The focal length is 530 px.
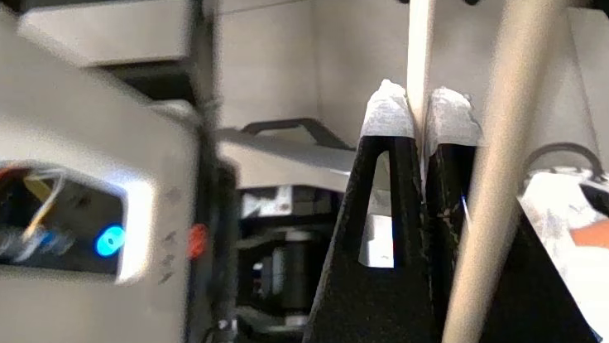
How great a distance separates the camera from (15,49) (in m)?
0.244

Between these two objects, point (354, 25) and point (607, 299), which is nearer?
point (607, 299)

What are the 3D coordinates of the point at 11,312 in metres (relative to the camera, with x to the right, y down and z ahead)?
(-0.119, 0.057, 0.243)

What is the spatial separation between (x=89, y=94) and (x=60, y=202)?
0.508 feet

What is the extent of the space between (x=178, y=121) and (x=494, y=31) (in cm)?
100.0

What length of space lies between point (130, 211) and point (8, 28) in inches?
5.84

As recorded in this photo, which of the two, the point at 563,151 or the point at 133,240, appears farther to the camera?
the point at 563,151

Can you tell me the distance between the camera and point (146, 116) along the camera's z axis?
0.349 meters

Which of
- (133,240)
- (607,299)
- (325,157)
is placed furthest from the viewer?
(325,157)

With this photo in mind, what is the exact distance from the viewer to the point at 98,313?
11.88 inches

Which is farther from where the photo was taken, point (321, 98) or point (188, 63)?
point (321, 98)

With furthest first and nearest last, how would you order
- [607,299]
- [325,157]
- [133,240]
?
[325,157] → [607,299] → [133,240]

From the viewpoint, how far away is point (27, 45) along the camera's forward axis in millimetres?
253

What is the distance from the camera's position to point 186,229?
1.315 feet

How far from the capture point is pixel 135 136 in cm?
33.6

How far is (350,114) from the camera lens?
1.247 m

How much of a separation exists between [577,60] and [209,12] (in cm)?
96.9

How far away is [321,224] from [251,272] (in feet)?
0.507

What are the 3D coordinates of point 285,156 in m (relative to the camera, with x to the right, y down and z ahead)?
(-0.033, -0.029, 1.017)

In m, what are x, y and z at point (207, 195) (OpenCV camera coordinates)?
(-0.073, 0.017, 0.428)

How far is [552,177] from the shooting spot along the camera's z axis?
2.589 feet

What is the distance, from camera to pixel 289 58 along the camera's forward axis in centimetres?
133.8

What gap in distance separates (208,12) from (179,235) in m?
0.182
